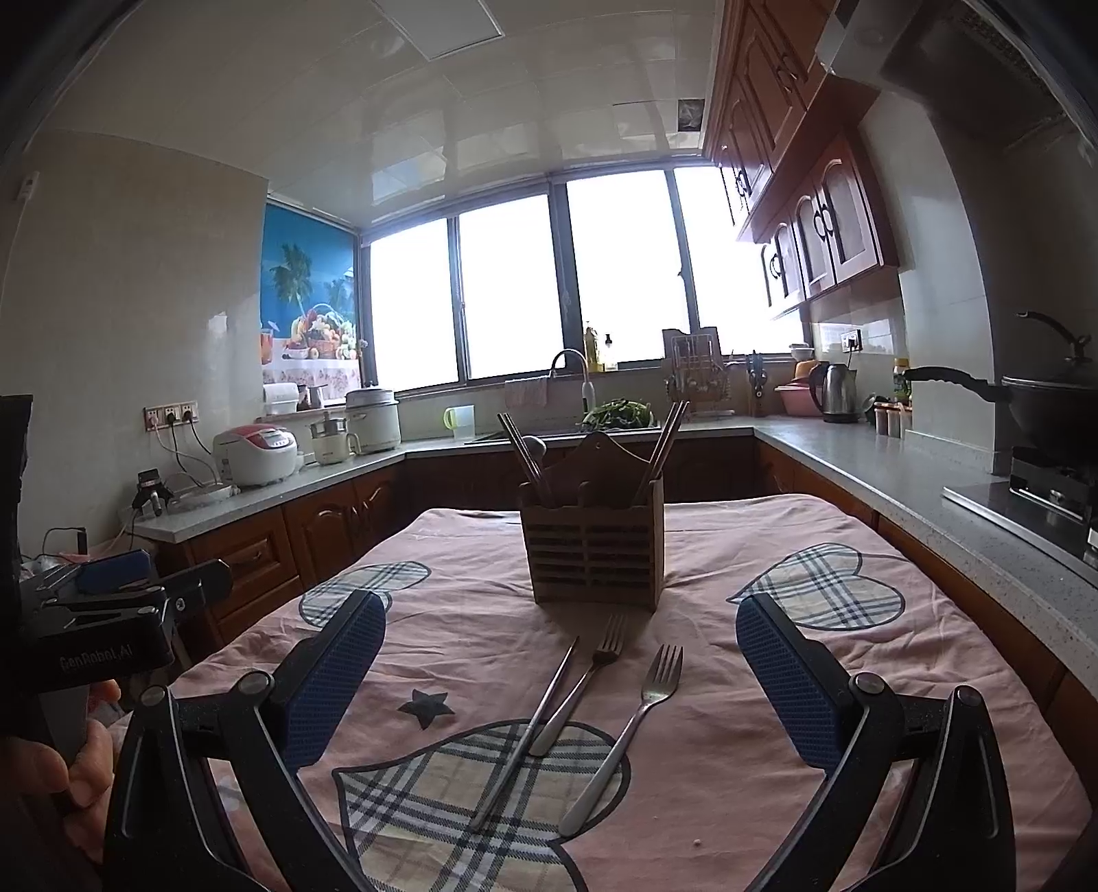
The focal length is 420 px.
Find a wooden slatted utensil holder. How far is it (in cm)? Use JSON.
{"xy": [585, 552], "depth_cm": 43.6}
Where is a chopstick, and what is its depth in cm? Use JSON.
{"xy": [516, 757], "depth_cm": 23.6}
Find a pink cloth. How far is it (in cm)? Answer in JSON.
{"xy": [718, 785], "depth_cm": 18.8}
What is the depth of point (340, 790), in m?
0.19
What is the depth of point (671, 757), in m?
0.22
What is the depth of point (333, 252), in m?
2.09
